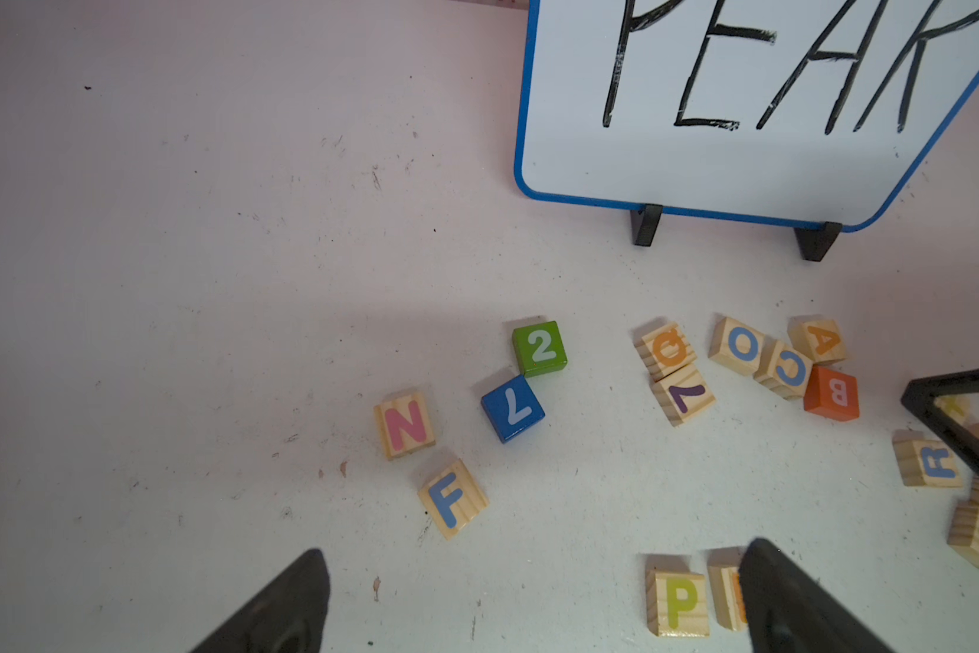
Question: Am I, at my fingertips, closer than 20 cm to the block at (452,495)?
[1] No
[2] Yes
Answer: 2

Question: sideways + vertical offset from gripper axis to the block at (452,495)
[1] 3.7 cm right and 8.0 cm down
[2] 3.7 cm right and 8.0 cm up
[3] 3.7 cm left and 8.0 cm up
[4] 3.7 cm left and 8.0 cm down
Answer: 4

